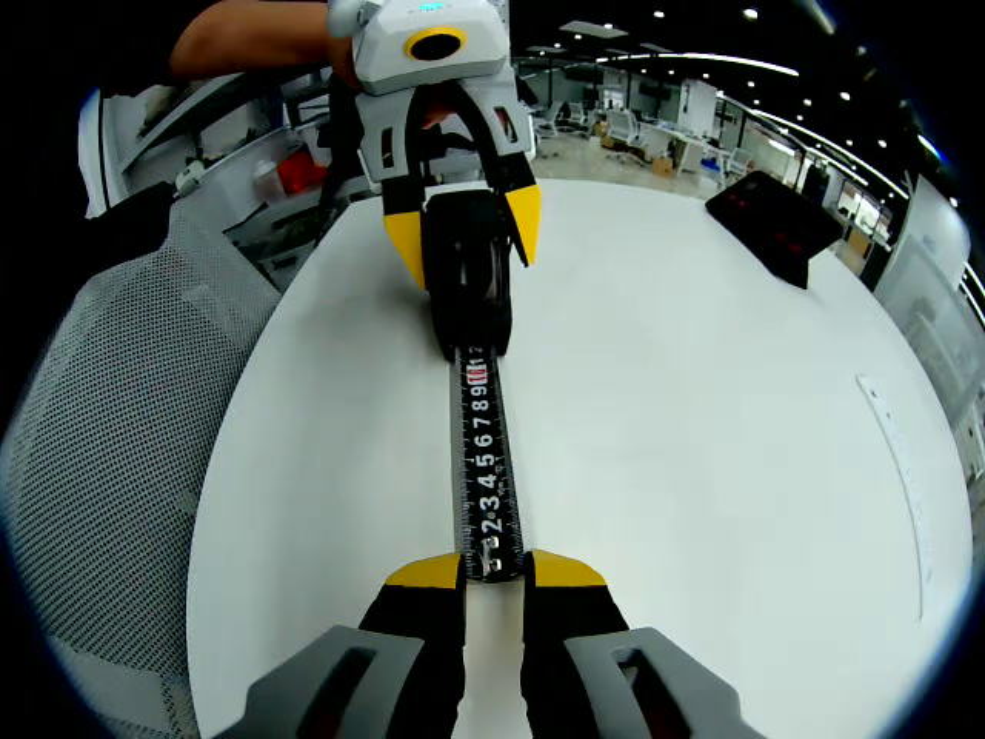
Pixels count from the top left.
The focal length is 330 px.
**What's the minimum gripper opening that fits around the short drawn-out numbered blade (cm)?**
Around 2.4 cm across.

**Let me know the depth of the short drawn-out numbered blade. Report lengths in cm.**
I'd estimate 11.8 cm.

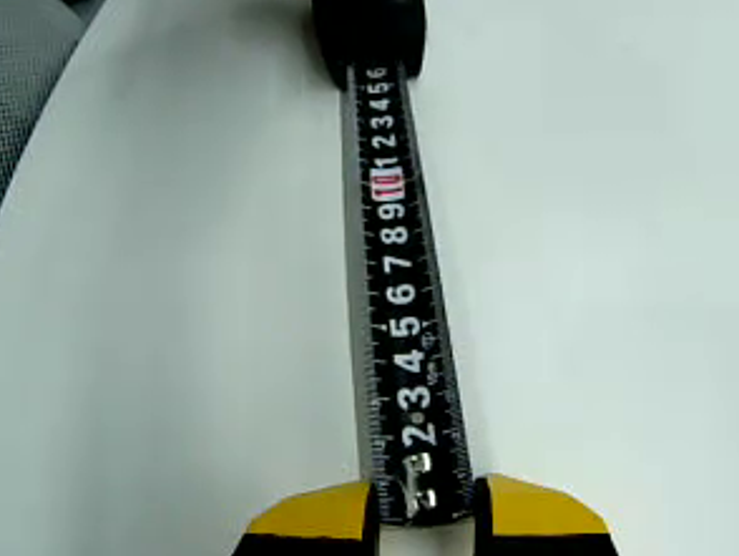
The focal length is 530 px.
**Let me know the depth of the short drawn-out numbered blade. Report lengths in cm.**
I'd estimate 11.7 cm.

